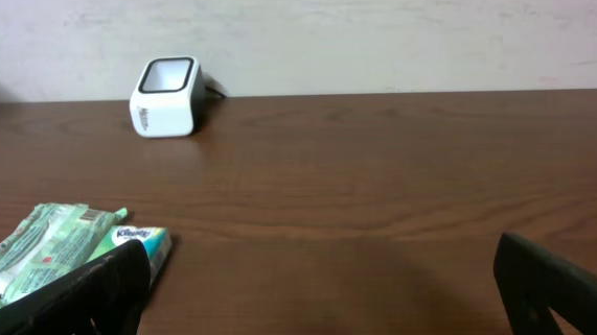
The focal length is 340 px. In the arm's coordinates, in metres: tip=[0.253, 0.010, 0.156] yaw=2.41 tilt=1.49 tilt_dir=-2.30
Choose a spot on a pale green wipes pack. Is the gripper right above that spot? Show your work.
Pale green wipes pack: pixel (52, 241)
Going straight down, the gripper lands: below the image
Offset right in the image ≈ -0.230 m
Offset up in the image ≈ 0.142 m
Image right, in the arm's axes = (cos(yaw), sin(yaw)) = (cos(2.41), sin(2.41)) = (-0.744, 0.668)
Image up, in the arm's axes = (-sin(yaw), cos(yaw)) = (-0.668, -0.744)
Move = offset right × image right + offset up × image up = -0.230 × (-0.744, 0.668) + 0.142 × (-0.668, -0.744) = (0.076, -0.259) m
Goal = tip + move = (0.253, 0.010) + (0.076, -0.259) = (0.329, -0.249) m
Length of the move = √(0.076² + (-0.259)²) = 0.270 m
Lined up (within 0.02 m)? 0.270 ≥ 0.02, so no
